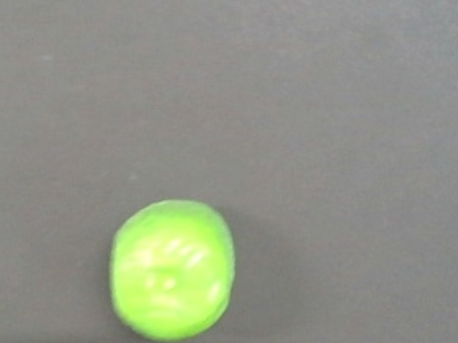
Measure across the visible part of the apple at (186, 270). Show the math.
True span: about 6.4 cm
Edge pixels: (110, 270), (236, 270)
Apparent span = 236 - 110 = 126 px
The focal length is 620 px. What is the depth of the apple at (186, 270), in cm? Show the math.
Depth = focal length * true span / apparent span = 620 * 6.4 / 126 = 31.5 cm
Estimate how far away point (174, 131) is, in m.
0.359
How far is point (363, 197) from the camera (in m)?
0.357
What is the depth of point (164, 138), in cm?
36.0
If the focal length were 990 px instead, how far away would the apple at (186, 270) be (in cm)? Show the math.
Depth = focal length * true span / apparent span = 990 * 6.4 / 126 = 50.3 cm
